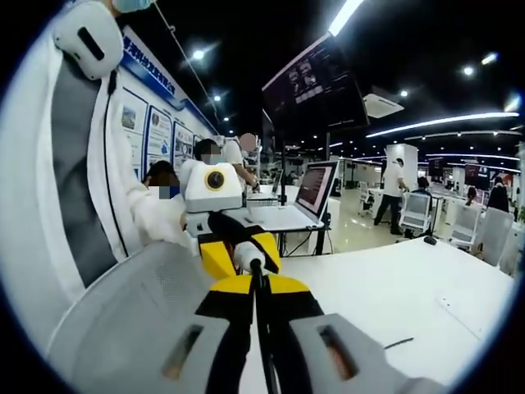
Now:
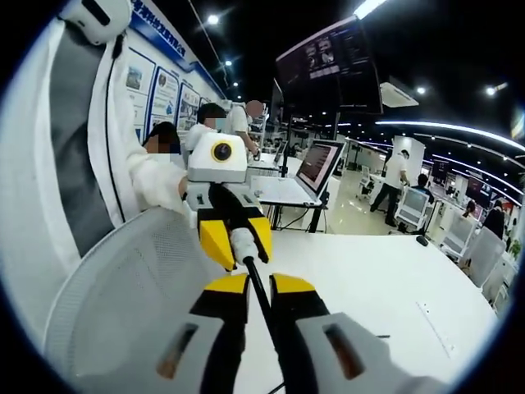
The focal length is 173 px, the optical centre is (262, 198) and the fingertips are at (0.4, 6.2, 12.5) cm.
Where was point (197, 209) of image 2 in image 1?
[197, 235]
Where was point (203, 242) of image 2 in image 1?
[205, 264]
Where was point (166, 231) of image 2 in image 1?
[169, 263]
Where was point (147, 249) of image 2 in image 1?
[151, 280]
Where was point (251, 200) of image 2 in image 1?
[252, 221]
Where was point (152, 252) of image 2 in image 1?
[156, 283]
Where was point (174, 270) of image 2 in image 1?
[178, 299]
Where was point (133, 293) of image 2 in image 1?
[138, 322]
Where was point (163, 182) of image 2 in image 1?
[164, 217]
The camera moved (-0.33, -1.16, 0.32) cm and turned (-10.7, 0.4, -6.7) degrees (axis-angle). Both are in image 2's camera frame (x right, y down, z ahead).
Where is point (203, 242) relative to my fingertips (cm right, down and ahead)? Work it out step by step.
Match in image 1: (205, 264)
Lens distortion: too large to triangulate
Estimated depth ≈ 14.3 cm
Right of the camera ≈ -5.2 cm
Down from the camera ≈ 3.9 cm
Offset = (right, down, depth) − fingertips = (-5.2, 3.9, 14.3) − (0.4, 6.2, 12.5) = (-5.6, -2.3, 1.8) cm
Is that point where the fingertips would close? no
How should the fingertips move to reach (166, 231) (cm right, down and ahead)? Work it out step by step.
Match in image 1: (169, 263)
Lens distortion: too large to triangulate
Estimated depth ≈ 25.4 cm
Right of the camera ≈ -16.2 cm
Down from the camera ≈ 5.5 cm
Offset = (right, down, depth) − fingertips = (-16.2, 5.5, 25.4) − (0.4, 6.2, 12.5) = (-16.6, -0.7, 12.9) cm
Is that point where the fingertips would close? no
